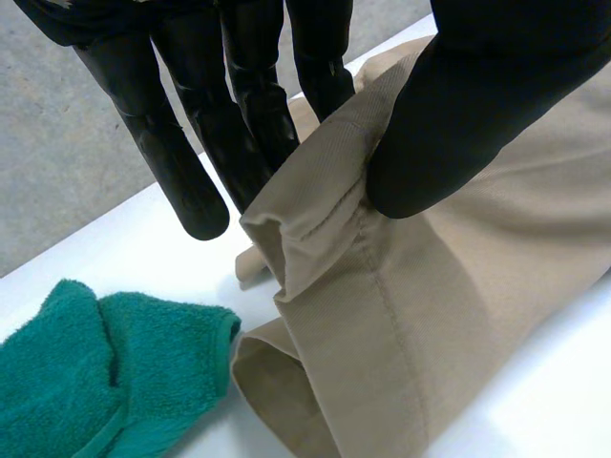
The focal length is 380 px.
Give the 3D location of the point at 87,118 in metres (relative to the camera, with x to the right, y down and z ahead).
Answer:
(-0.318, -0.165, 0.539)

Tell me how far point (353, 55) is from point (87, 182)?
20.48 inches

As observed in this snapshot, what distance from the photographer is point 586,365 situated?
216 mm

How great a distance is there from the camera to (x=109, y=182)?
1.905 ft

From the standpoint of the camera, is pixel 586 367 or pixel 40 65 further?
pixel 40 65

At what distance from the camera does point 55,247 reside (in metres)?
0.557

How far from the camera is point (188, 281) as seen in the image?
330mm

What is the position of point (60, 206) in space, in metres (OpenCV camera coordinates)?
(-0.369, -0.039, 0.559)

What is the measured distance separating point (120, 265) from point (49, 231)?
23.9 cm

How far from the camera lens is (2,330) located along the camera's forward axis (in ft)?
1.356

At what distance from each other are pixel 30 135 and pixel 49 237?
15.0 cm

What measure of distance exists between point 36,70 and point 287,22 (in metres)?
0.382

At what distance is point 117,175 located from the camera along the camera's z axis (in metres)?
0.583

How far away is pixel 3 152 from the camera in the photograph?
0.504 m

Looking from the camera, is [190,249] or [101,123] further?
[101,123]

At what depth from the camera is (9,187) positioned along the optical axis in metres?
0.520

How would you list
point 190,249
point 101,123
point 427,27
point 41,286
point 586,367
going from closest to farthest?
point 586,367 < point 190,249 < point 41,286 < point 101,123 < point 427,27
